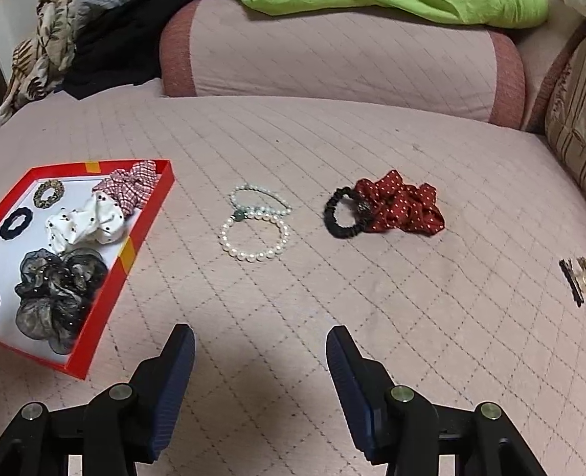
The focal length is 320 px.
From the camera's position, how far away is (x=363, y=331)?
24.1 centimetres

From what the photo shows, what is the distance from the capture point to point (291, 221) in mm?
326

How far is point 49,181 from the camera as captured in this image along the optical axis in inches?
13.91

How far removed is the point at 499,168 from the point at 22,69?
3.745 feet

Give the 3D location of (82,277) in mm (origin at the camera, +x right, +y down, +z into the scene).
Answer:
(-171, 32, 214)

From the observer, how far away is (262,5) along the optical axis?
457mm

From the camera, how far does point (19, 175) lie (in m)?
0.396

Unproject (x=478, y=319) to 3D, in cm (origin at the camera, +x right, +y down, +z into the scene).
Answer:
(17.2, 7.2, 24.4)

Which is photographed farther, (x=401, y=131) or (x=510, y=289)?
(x=401, y=131)

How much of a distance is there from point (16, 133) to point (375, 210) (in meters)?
0.810

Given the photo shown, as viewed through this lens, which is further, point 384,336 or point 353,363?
point 384,336

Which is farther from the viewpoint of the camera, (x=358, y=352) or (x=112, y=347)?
(x=112, y=347)

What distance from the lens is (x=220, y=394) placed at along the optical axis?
0.201 metres

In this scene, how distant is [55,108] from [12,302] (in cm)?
58.4

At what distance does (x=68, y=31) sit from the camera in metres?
0.539

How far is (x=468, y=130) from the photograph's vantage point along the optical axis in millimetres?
486

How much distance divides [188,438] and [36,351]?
0.536 feet
